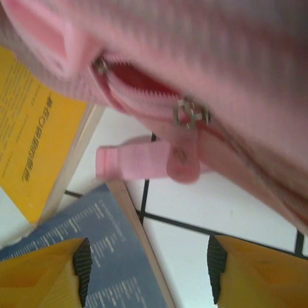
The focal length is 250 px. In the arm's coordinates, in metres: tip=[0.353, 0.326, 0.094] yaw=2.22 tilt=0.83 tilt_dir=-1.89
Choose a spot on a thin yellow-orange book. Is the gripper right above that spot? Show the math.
Thin yellow-orange book: pixel (22, 128)
Going straight down, the gripper lands at: (214, 230)
Gap right in the picture ≈ -0.179 m
Gap up in the picture ≈ 0.093 m
Picture right, in the arm's axes = (cos(yaw), sin(yaw)) = (cos(2.22), sin(2.22)) = (-0.605, 0.797)
Picture up, in the arm's axes = (-sin(yaw), cos(yaw)) = (-0.797, -0.605)
Move = gap right · picture right + gap up · picture up = -0.179 · (-0.605, 0.797) + 0.093 · (-0.797, -0.605) = (0.034, -0.199) m
Goal = tip + move = (0.353, 0.326) + (0.034, -0.199) = (0.387, 0.127) m
Length of the move = √(0.034² + (-0.199)²) = 0.202 m
Lined up (within 0.02 m)? 0.202 ≥ 0.02, so no
